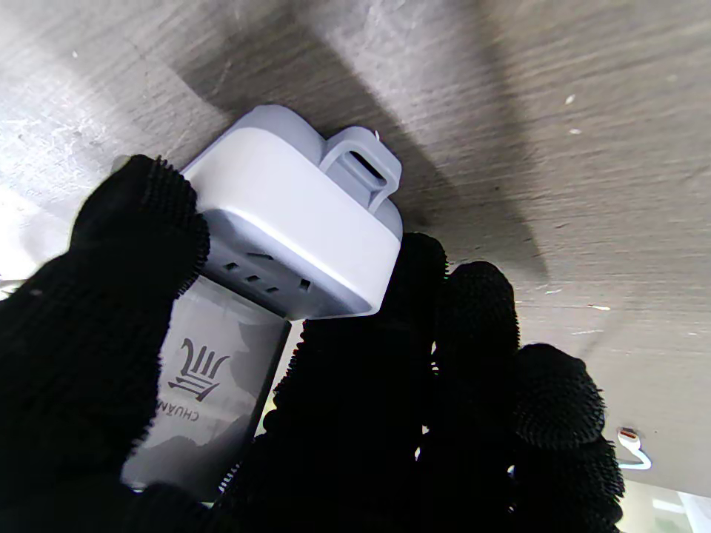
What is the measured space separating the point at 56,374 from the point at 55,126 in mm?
102

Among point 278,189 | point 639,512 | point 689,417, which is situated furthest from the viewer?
point 639,512

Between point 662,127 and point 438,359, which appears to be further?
point 438,359

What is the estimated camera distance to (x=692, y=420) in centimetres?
18.0

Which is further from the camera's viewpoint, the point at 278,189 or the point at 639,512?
the point at 639,512

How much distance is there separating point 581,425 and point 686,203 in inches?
1.91

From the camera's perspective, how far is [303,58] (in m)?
0.07

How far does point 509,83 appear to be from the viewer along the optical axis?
0.07 meters

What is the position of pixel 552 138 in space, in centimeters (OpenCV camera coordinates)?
(3.5, -2.3, 7.3)

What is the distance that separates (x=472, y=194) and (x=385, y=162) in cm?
2.1

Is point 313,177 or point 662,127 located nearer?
point 662,127

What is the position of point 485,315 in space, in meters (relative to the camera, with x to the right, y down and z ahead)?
(0.031, 0.012, 0.098)

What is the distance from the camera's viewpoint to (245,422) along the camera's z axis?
0.346 ft

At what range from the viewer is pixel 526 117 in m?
0.07

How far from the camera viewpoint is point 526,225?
0.317 feet

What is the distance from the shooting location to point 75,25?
3.23 inches

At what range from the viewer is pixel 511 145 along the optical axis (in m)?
0.08

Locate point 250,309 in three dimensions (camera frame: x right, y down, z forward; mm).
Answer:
(-29, 12, 110)

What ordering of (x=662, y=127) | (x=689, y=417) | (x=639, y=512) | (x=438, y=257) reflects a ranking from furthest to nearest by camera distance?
1. (x=639, y=512)
2. (x=689, y=417)
3. (x=438, y=257)
4. (x=662, y=127)

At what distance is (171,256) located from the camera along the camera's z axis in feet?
0.23

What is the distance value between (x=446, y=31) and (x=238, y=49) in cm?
3.8

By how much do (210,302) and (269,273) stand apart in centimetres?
1.9

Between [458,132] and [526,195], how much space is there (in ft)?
0.07
